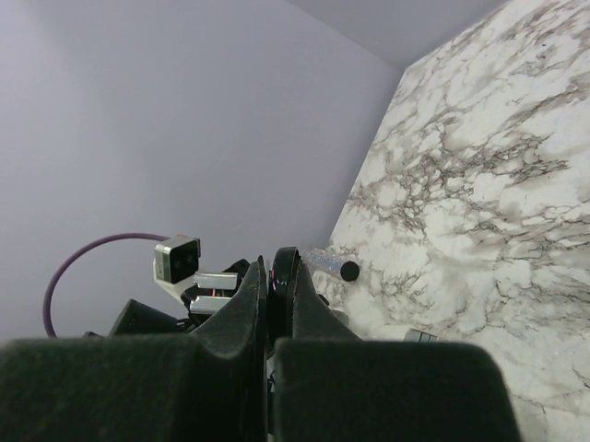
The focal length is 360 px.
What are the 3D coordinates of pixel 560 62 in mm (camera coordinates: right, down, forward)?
(312, -191, 424)

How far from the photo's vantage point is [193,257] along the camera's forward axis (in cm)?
39.9

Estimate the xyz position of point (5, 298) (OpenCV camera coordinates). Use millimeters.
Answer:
(-607, 158, 745)

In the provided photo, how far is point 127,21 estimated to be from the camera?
2.546 feet

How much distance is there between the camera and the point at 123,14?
77.3 cm

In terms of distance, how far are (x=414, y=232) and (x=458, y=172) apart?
10.8 centimetres

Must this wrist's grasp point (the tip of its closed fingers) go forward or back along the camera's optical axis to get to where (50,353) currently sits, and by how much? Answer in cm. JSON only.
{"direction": "back", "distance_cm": 11.6}

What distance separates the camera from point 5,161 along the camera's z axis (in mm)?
730

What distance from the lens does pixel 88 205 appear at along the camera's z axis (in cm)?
77.5

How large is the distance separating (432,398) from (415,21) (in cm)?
87.3

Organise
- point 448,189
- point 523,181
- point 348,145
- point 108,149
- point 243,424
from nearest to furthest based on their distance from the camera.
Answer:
point 243,424, point 523,181, point 448,189, point 108,149, point 348,145

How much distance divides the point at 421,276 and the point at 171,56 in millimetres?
706

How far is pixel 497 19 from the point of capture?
59.9 cm

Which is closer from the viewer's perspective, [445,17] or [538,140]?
[538,140]

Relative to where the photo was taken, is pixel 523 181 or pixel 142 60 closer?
pixel 523 181

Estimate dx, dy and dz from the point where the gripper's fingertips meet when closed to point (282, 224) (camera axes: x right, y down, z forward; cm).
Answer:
(-3.0, -1.7, 73.3)

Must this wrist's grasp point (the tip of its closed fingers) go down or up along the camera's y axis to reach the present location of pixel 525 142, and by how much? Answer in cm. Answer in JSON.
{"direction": "up", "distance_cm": 11.4}

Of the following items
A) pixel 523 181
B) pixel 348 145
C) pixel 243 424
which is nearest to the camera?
pixel 243 424

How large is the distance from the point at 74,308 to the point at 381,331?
64.8cm

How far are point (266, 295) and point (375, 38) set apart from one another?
2.959 ft

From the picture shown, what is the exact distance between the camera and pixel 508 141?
1.469 ft

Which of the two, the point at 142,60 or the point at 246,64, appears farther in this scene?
the point at 246,64

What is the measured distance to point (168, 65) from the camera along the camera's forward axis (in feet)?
2.633

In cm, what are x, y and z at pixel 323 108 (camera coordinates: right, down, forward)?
(6.3, -28.4, 89.4)

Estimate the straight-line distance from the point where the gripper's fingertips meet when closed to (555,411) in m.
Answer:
0.268

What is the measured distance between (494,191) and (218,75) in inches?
25.67

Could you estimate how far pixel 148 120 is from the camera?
2.616 ft
